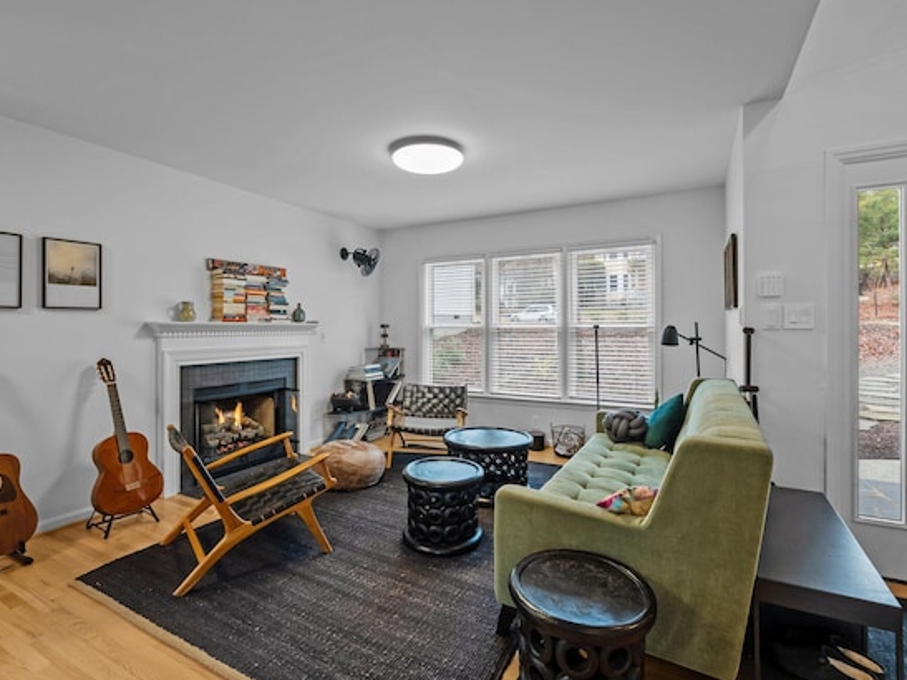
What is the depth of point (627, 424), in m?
3.12
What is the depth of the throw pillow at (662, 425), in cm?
298.8
